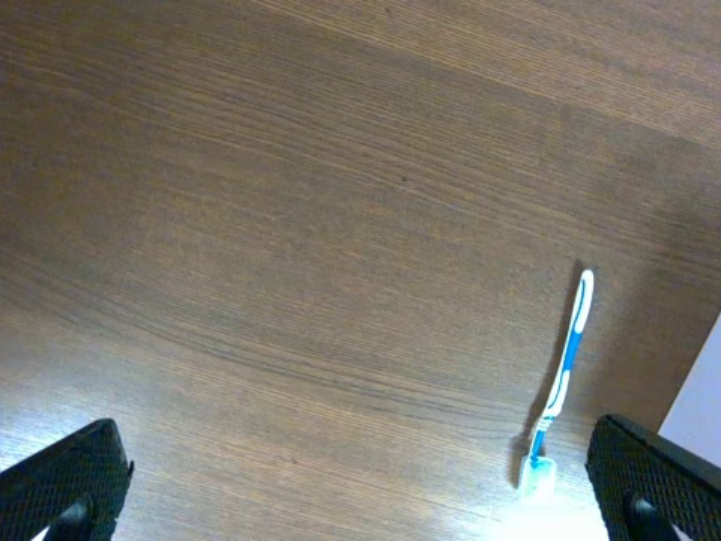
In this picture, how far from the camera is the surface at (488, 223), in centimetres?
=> Roughly 38.1 cm.
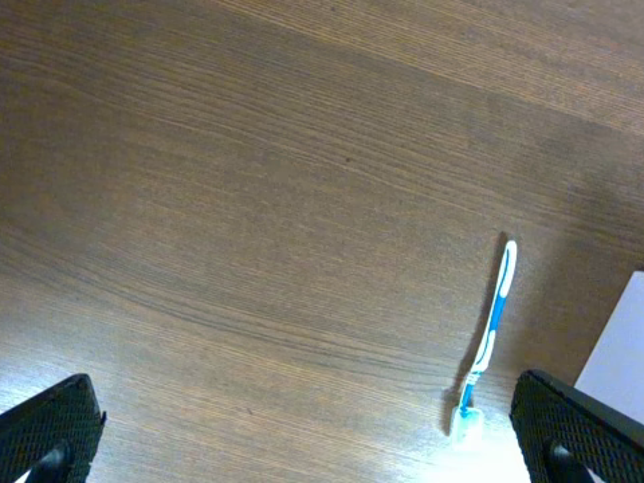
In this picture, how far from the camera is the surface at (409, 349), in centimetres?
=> Roughly 39.1 cm.
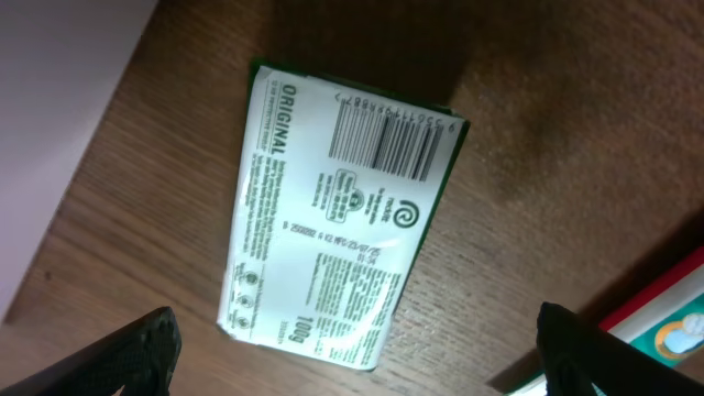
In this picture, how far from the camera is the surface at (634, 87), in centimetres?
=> Roughly 10.4 cm.
